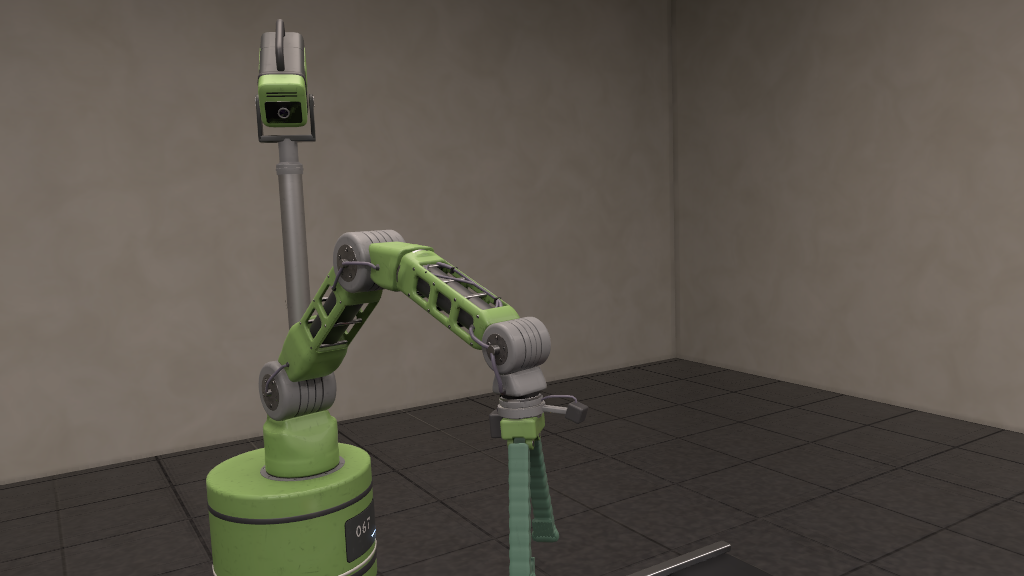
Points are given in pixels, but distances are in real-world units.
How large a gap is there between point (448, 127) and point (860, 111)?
3.162 meters

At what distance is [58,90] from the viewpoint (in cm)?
482.7

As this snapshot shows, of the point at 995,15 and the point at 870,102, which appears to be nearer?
the point at 995,15

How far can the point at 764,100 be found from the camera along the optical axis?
21.628 feet

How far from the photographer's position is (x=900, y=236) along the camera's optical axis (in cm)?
567.8

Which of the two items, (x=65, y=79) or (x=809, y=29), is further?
(x=809, y=29)

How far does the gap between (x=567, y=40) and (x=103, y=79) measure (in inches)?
145.66

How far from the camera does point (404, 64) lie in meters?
6.024

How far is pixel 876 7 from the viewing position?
223.30 inches

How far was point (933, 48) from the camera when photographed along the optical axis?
5351 mm

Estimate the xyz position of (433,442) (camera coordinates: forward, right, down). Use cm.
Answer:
(536.0, -54.1, 106.5)

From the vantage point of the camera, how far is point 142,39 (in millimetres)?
5052

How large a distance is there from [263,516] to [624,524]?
2731 mm

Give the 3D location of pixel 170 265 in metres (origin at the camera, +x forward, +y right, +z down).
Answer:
(5.248, -2.304, -0.152)

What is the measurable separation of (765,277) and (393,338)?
127.35 inches

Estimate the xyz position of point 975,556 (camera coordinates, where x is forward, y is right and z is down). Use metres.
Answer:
(3.449, 2.055, 1.191)

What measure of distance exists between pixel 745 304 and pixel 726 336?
0.393m

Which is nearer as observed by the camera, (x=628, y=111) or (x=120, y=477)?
(x=120, y=477)

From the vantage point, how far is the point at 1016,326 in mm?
5063

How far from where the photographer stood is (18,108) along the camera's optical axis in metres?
4.725

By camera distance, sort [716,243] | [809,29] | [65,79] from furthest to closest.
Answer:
[716,243], [809,29], [65,79]

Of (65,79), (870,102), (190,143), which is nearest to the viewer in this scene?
(65,79)

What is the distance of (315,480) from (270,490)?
0.090m
